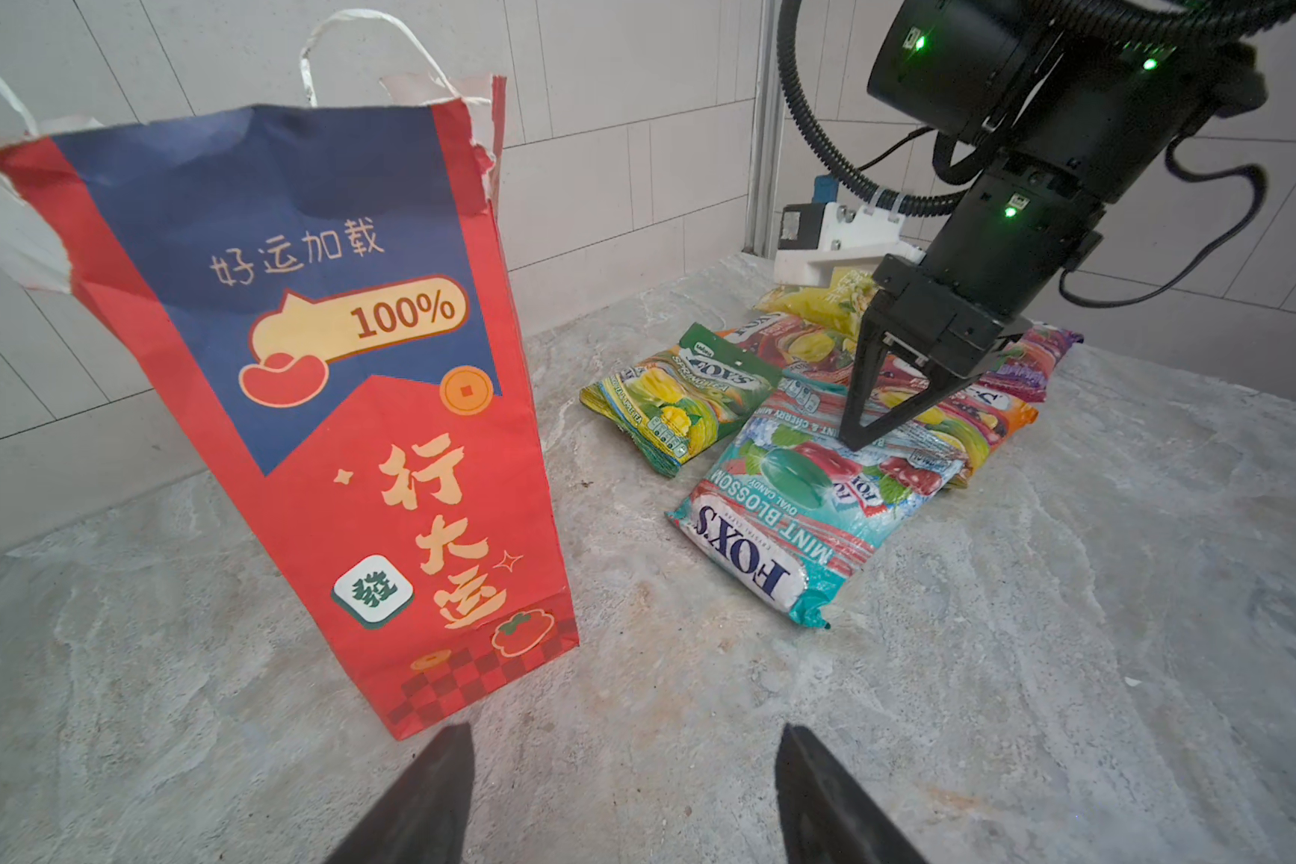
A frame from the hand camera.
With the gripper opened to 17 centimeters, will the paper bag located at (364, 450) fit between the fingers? yes
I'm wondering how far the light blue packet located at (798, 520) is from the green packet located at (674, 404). 17.0 centimeters
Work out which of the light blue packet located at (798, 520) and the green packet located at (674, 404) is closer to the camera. the light blue packet
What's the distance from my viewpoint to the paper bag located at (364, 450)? 18.5 centimeters
